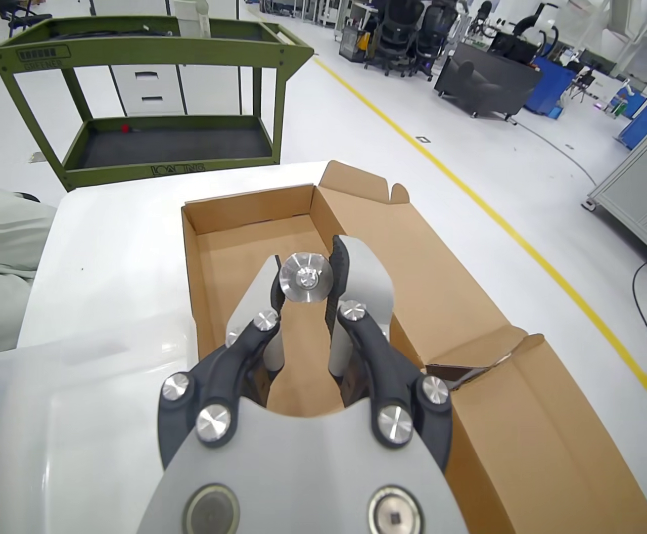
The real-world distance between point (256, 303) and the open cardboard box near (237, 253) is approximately 0.312 meters.
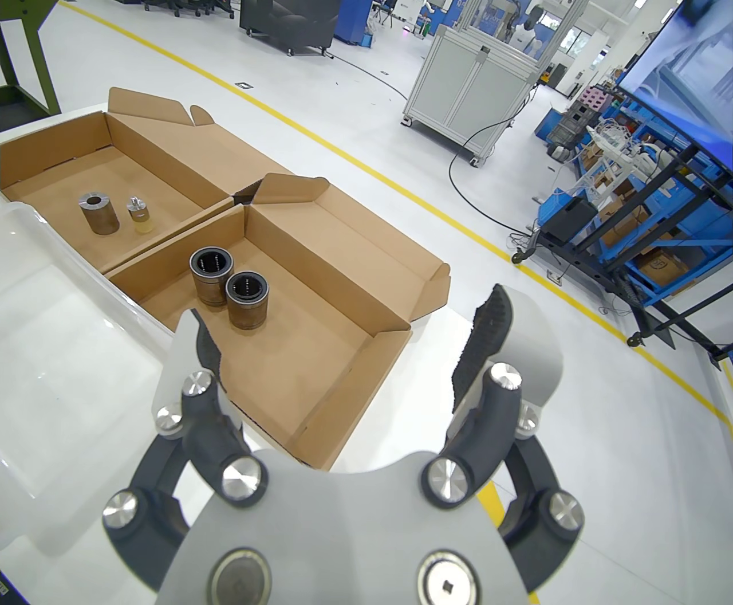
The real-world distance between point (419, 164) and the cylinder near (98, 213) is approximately 2.335 meters.
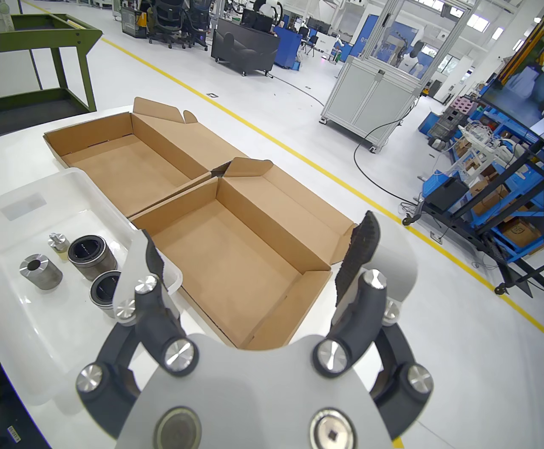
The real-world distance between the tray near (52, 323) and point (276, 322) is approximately 0.344 meters.
